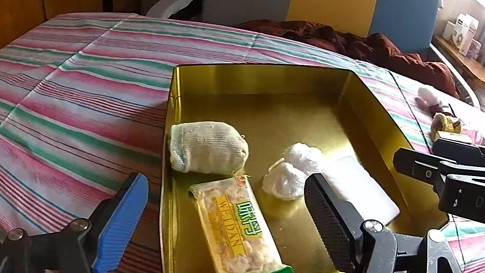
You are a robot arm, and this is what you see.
Operator: Is the cream rolled sock's width bigger than 2.7 cm? Yes or no?
Robot: yes
Operator: Distance of the crumpled white plastic wad from the lens (cm)? Answer in a sentence.
Robot: Along the camera's viewing axis, the crumpled white plastic wad is 21.1 cm out.
Operator: Please tell me the depth of the cream rolled sock as seen from the camera. (in cm) Answer in a sentence.
Robot: Along the camera's viewing axis, the cream rolled sock is 22.6 cm out.
Operator: Give an estimate of the overall length of the cream rolled sock. (in cm) Answer in a sentence.
Robot: Lengthwise, the cream rolled sock comes in at around 7.8 cm.
